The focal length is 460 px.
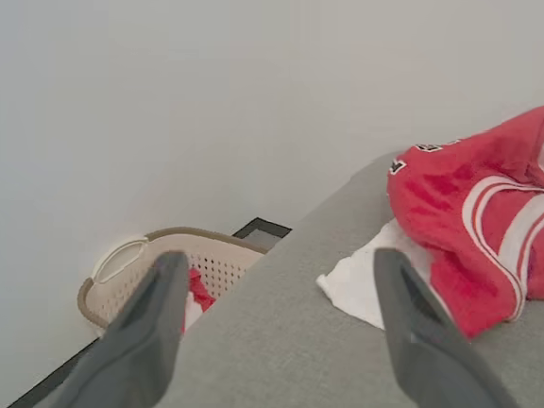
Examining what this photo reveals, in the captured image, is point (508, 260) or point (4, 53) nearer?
point (508, 260)

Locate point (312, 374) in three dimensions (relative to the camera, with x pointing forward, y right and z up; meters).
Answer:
(0.292, 0.025, -0.106)

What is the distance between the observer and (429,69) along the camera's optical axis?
2.294ft

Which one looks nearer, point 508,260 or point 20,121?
point 508,260

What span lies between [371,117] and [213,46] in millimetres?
296

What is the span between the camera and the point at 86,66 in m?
0.600

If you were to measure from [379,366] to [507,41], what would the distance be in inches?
20.93

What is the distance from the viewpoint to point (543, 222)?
351 mm

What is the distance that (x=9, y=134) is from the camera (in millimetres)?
549

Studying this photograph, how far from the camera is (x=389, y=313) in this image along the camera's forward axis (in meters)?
0.089

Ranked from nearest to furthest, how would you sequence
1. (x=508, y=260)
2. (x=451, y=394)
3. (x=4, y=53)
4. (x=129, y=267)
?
1. (x=451, y=394)
2. (x=508, y=260)
3. (x=4, y=53)
4. (x=129, y=267)

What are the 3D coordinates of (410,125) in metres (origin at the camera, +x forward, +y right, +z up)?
(0.757, 0.228, 0.131)

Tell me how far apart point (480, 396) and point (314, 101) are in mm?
822

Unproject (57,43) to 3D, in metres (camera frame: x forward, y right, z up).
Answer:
(0.560, -0.260, 0.194)

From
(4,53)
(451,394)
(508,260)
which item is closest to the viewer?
(451,394)

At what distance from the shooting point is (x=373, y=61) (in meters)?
0.753

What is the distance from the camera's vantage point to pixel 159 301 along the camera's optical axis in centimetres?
8.7

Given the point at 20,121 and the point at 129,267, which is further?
the point at 129,267

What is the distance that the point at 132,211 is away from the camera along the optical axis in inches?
29.46

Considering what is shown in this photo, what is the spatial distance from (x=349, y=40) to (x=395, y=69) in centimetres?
9.3

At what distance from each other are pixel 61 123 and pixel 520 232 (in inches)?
21.16

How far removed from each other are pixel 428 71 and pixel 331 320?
0.515 meters

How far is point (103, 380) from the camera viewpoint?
7.1cm
